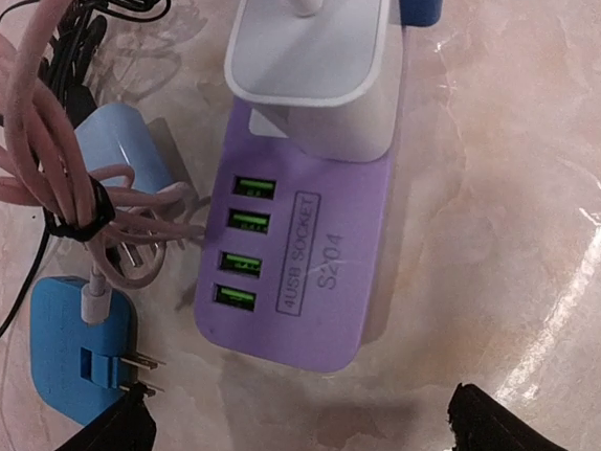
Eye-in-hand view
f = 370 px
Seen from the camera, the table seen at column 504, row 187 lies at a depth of 4.5 in.
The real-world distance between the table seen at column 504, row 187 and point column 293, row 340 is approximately 3.4 in.
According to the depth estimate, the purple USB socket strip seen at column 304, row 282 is 3.7 in from the camera.
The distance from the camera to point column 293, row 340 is 3.7 in.
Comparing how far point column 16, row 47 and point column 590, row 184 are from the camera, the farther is point column 16, row 47.
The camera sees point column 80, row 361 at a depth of 5.2 in.
